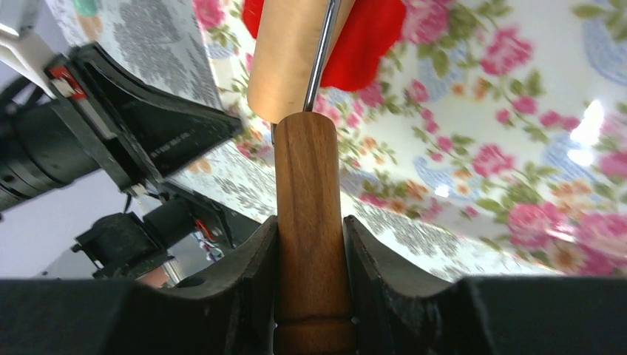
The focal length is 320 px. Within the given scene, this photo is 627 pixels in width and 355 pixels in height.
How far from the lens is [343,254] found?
115 mm

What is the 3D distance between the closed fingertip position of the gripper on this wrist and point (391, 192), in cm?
8.3

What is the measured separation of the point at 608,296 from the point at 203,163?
15.06 inches

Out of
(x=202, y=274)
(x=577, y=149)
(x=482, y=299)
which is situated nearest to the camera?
(x=482, y=299)

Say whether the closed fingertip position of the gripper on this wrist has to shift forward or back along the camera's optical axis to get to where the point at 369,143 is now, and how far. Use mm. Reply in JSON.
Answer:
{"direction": "forward", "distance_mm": 55}

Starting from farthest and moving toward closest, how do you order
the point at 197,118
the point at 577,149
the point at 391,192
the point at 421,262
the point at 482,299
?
the point at 197,118
the point at 421,262
the point at 391,192
the point at 577,149
the point at 482,299

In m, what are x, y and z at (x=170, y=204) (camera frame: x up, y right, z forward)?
(-0.035, -0.219, 0.477)

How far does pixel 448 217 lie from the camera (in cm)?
19.7

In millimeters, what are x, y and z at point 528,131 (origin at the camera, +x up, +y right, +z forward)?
(23, 96, 143)

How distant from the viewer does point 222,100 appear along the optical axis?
0.28 meters

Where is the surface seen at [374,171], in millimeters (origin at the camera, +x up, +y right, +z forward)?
(7, 39, 214)

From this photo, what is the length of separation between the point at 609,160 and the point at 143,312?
171 mm

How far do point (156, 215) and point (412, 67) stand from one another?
1.387 feet

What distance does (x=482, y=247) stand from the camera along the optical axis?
195 millimetres

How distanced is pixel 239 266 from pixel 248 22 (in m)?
0.18

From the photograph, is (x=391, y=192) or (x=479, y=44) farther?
(x=391, y=192)

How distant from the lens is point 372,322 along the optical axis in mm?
83

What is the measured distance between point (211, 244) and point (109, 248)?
146 mm

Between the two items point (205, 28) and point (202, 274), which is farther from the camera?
point (205, 28)

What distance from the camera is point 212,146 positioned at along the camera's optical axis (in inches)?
10.93

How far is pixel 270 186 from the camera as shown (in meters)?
0.31

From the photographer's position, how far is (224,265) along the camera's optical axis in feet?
0.28

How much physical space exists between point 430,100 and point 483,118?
27 millimetres

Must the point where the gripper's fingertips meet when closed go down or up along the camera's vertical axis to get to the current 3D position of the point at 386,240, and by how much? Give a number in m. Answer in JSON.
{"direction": "down", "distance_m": 0.028}

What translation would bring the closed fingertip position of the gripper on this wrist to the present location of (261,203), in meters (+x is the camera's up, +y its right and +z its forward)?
(-0.005, -0.058, 0.191)

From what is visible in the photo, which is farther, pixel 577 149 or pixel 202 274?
pixel 577 149

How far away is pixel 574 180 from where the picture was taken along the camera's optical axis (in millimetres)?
143
